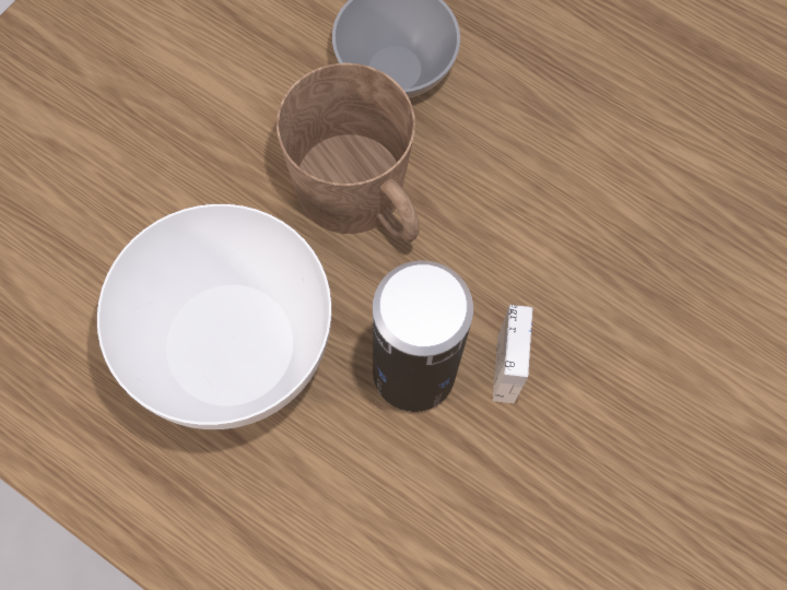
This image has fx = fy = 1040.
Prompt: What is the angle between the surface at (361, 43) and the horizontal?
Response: ~52°

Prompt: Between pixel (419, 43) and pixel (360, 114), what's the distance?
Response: ~0.085 meters

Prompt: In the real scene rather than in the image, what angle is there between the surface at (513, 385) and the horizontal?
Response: ~90°

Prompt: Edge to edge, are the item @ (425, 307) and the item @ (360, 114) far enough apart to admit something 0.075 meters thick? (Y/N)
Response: N

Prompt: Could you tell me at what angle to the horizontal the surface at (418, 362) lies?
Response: ~90°

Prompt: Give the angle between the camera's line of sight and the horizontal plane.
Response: ~70°

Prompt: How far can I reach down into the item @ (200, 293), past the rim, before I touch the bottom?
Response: ~0.068 meters

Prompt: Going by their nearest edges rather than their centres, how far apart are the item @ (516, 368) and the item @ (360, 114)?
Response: ~0.075 meters

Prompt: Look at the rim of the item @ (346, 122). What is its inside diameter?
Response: ~0.082 meters

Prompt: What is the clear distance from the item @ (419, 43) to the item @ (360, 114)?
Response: ~0.013 meters

